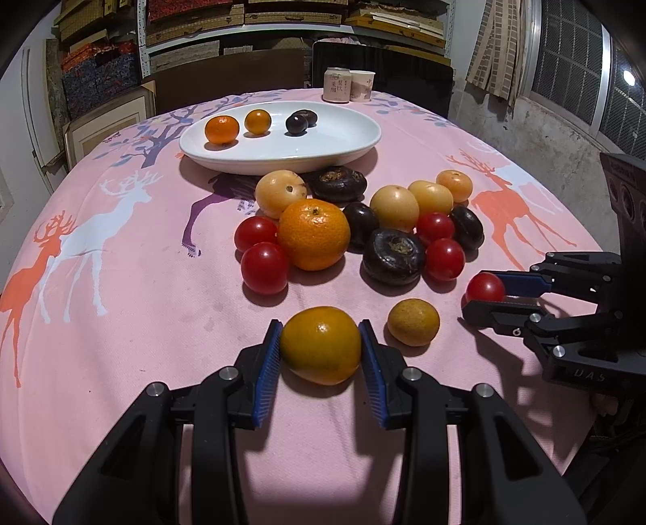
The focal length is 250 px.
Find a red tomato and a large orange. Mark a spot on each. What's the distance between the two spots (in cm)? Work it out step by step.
Red tomato: pixel (265, 263), depth ≈ 13.3 cm
Large orange: pixel (313, 228), depth ≈ 14.0 cm
Gap across the image ≈ 3.2 cm
Depth gap = 14.0 − 13.3 = 0.7 cm
Distance = √(gap across the image² + depth gap²) = √(3.2² + 0.7²) = 3.3 cm
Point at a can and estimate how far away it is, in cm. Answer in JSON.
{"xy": [337, 80], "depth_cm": 45.5}
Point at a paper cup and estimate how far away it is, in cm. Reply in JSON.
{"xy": [362, 79], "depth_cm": 47.3}
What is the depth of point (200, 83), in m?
0.937
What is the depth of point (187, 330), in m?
0.129
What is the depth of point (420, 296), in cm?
15.4
